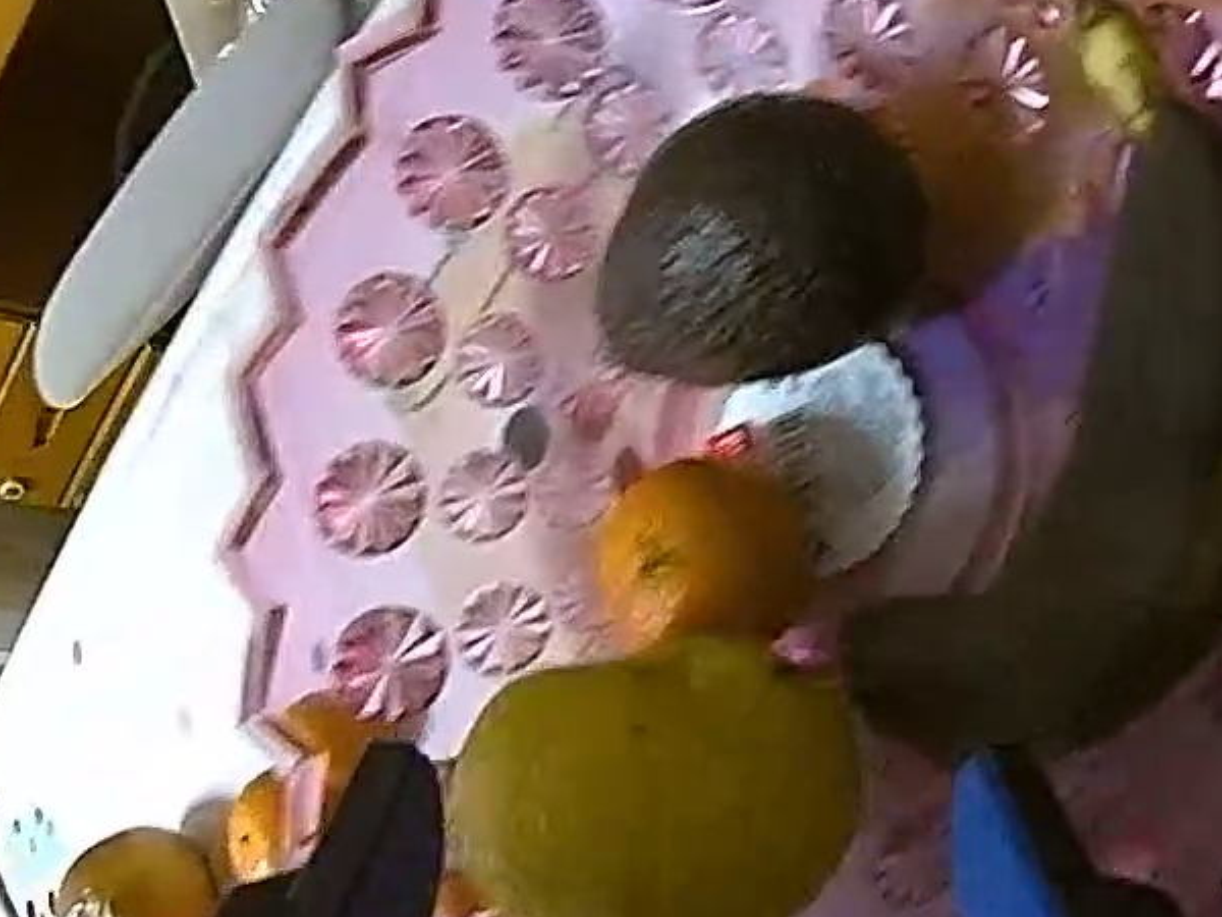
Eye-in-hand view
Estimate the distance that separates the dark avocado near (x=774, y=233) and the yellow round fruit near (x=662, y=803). 10.4cm
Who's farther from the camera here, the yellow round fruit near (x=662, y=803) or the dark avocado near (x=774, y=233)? The dark avocado
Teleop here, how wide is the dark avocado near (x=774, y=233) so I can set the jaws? 6.2cm
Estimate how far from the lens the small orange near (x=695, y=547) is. 24.6cm
